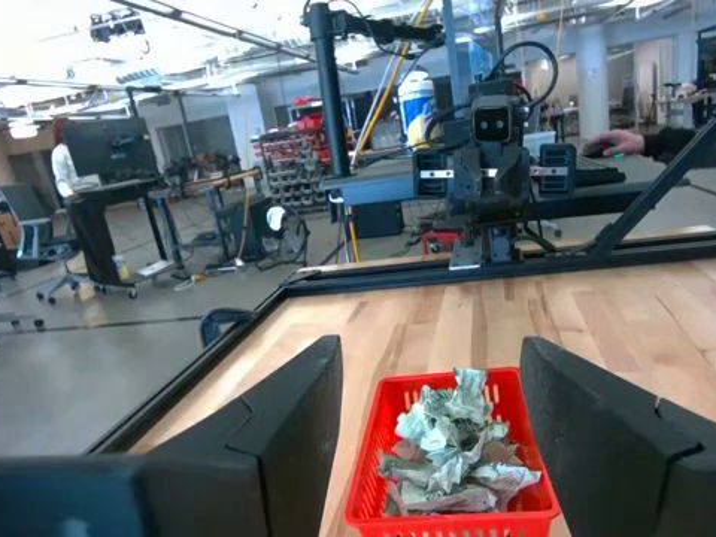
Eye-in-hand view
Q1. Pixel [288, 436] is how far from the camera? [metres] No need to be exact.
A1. It's roughly 0.07 metres from the lens.

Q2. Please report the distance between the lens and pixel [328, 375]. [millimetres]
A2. It's about 88 millimetres away.

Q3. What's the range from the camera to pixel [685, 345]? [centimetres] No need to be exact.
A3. Close to 46 centimetres.

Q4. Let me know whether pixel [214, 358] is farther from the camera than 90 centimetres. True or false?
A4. false

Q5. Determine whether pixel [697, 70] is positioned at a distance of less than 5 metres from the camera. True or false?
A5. true

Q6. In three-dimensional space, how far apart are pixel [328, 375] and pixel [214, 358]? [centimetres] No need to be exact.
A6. I get 53 centimetres.

